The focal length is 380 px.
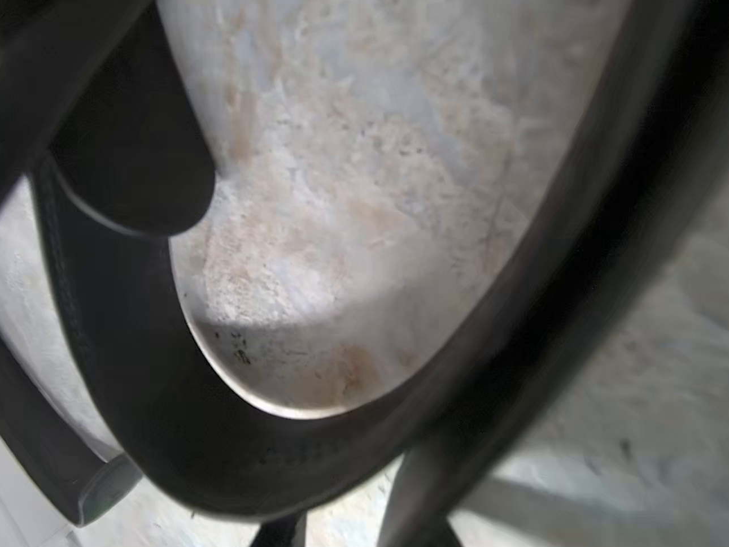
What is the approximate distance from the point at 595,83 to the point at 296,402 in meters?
0.100

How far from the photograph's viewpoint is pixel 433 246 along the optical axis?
72 mm

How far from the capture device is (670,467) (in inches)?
2.63

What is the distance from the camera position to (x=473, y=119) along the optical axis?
6.0 centimetres

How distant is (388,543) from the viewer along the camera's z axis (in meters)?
0.076

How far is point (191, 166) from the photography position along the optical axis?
0.087 m

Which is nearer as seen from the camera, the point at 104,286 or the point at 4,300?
the point at 104,286

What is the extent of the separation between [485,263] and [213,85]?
69mm

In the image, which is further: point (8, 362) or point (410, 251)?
point (8, 362)

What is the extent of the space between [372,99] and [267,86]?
25 millimetres

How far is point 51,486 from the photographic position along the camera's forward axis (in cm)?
27.0

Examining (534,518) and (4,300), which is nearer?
(534,518)

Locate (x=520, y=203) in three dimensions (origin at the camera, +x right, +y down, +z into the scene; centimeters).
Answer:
(2.5, -1.0, 6.1)

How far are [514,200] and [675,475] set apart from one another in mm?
52

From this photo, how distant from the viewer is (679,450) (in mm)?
65

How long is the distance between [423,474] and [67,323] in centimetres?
8.8

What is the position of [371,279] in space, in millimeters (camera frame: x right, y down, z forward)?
(1, 1, 82)

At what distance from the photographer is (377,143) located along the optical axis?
0.069 m

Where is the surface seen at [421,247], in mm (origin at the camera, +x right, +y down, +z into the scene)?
(11, -5, 73)

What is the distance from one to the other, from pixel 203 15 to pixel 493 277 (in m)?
0.078

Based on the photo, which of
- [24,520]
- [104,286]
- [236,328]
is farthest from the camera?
[24,520]

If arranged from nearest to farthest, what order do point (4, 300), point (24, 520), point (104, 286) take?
1. point (104, 286)
2. point (4, 300)
3. point (24, 520)

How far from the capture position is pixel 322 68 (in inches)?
2.75
